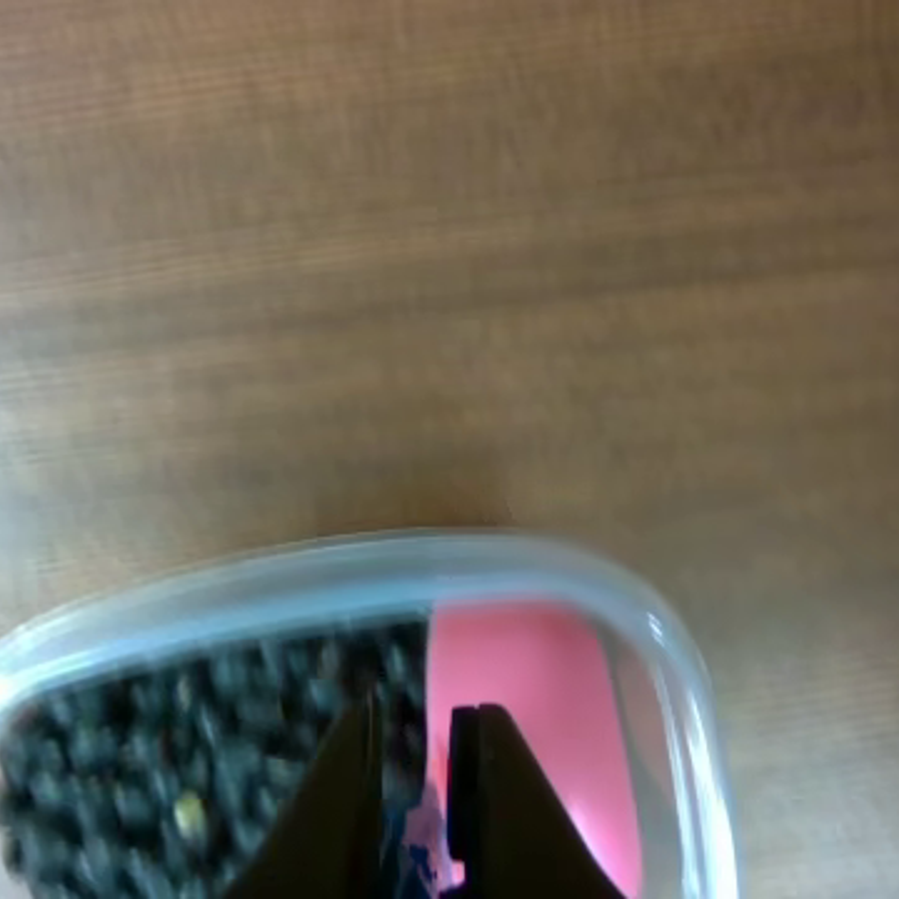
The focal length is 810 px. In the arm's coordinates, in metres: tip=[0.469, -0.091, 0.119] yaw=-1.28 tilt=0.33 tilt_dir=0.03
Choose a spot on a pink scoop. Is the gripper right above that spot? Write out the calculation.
Pink scoop: at (518, 650)
Spot straight below the gripper: (403, 598)
Gap right in the picture ~ 0.023 m
Gap up in the picture ~ -0.013 m
Picture right, in the arm's axes = (cos(yaw), sin(yaw)) = (cos(-1.28), sin(-1.28)) = (0.287, -0.958)
Picture up, in the arm's axes = (-sin(yaw), cos(yaw)) = (0.958, 0.287)
Move = gap right * picture right + gap up * picture up = 0.023 * (0.287, -0.958) + (-0.013) * (0.958, 0.287) = (-0.006, -0.026) m
Goal = tip + move = (0.469, -0.091) + (-0.006, -0.026) = (0.463, -0.117) m
Distance to move = sqrt((-0.006)**2 + (-0.026)**2) = 0.027 m
Lined up (within 0.02 m)? 0.027 >= 0.02, so no
